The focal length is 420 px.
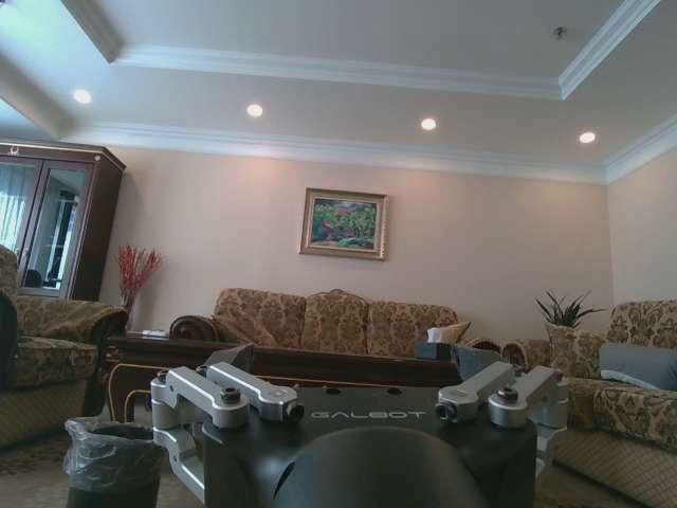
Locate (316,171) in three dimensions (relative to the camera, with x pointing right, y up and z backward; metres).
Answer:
(-0.164, 0.825, -4.024)

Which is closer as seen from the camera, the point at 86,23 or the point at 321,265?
the point at 86,23

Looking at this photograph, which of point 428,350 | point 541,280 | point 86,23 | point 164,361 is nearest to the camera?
point 164,361

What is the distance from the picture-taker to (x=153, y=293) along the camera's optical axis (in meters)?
3.74

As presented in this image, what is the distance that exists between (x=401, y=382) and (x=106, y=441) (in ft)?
3.29

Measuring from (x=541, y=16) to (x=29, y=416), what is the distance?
3.47m

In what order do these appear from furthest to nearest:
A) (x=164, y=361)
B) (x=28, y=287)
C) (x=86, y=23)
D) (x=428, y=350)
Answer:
(x=28, y=287) → (x=86, y=23) → (x=428, y=350) → (x=164, y=361)

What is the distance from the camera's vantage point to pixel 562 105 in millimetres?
3219

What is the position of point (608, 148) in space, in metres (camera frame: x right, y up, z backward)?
(2.540, 1.001, -3.786)

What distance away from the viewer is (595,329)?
11.940 feet

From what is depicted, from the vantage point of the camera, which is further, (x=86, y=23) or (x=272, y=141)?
(x=272, y=141)

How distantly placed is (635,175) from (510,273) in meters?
1.42

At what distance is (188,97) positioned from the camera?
3.52 meters

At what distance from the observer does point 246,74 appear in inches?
123.08

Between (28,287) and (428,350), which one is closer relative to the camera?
(428,350)

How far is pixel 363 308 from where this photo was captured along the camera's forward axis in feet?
11.48

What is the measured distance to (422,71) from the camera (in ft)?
10.25

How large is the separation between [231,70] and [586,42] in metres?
2.49

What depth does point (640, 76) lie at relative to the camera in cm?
283.8

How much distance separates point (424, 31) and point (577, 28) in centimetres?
95.8

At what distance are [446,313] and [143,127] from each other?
336.8cm

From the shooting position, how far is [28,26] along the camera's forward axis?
2824mm

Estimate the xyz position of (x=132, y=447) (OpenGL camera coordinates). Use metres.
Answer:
(-0.506, -0.480, -1.034)
